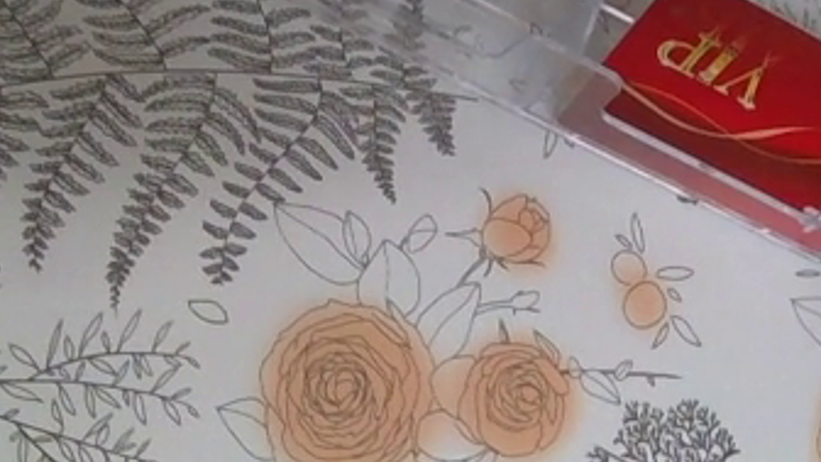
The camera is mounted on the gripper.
> hey, is the red card to the right of the gripper right now? Return JSON.
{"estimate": true}
> Suppose the gripper extends 3.3 inches forward. Do the fingertips end up beyond the point level with the red card? Return JSON.
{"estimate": false}
